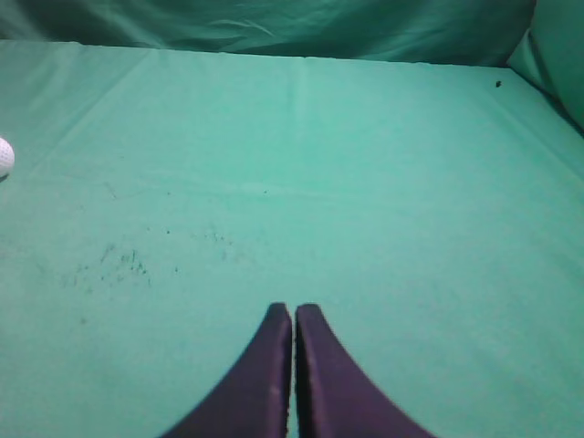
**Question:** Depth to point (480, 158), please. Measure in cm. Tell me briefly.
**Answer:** Seen from the camera, point (480, 158) lies at a depth of 45.7 centimetres.

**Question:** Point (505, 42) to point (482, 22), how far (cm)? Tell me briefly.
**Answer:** The distance of point (505, 42) from point (482, 22) is about 4.7 centimetres.

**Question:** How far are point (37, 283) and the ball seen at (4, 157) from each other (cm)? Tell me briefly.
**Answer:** Point (37, 283) and the ball seen at (4, 157) sit about 15.2 centimetres from each other.

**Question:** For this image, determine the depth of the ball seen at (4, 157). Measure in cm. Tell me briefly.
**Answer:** From where the picture was taken, the ball seen at (4, 157) is about 40.1 centimetres away.

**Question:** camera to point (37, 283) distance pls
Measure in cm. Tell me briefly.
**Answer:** The distance between the lens and point (37, 283) is 31.4 centimetres.

